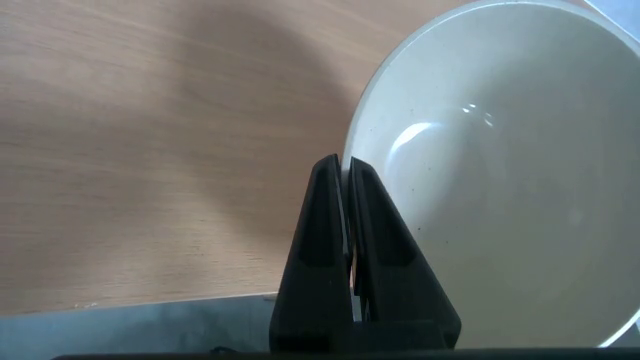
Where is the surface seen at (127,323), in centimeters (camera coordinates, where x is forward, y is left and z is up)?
(76.6, 46.0, -33.2)

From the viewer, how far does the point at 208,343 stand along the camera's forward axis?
0.842m

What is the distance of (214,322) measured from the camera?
2.829 ft

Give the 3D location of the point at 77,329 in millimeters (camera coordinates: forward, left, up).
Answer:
(716, 544, -325)

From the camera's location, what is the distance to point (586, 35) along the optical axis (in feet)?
0.456

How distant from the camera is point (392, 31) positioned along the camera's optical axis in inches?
11.55

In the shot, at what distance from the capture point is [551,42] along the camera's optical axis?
0.146 m

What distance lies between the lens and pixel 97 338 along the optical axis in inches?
28.75

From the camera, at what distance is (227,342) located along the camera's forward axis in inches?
34.02

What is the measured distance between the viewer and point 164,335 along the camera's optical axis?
79.8cm

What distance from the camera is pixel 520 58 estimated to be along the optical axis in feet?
0.502

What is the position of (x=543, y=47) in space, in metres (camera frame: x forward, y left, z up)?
(0.148, -0.103, 0.063)
